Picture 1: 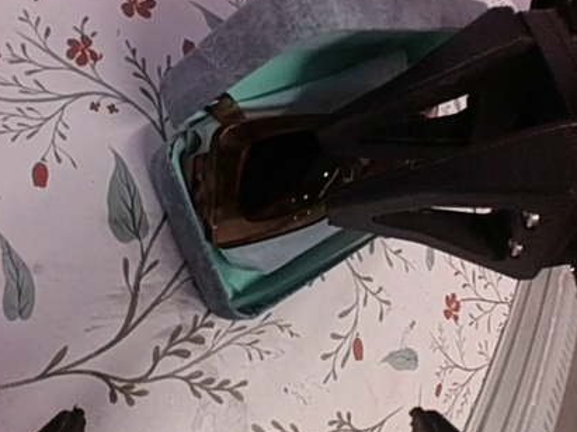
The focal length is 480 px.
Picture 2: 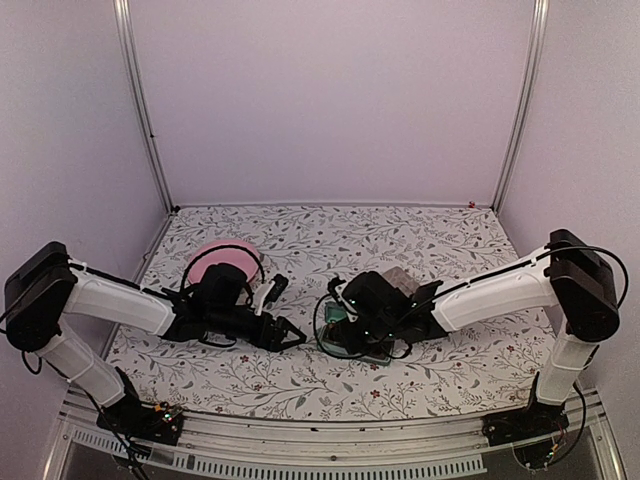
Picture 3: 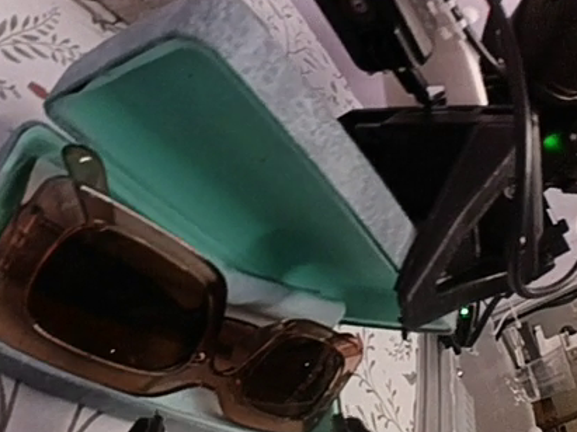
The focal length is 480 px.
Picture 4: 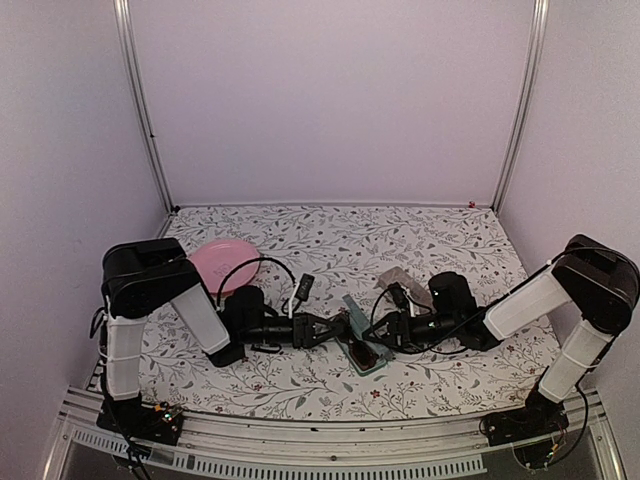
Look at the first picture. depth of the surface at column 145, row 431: 13.8cm
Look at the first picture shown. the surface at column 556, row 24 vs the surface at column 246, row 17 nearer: the surface at column 246, row 17
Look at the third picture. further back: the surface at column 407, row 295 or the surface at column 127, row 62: the surface at column 407, row 295
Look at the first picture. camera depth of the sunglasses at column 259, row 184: 16.5cm
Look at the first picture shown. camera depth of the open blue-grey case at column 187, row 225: 15.3cm
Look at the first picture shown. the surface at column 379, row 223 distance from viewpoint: 15.3cm
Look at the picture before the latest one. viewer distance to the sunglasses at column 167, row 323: 12.5cm
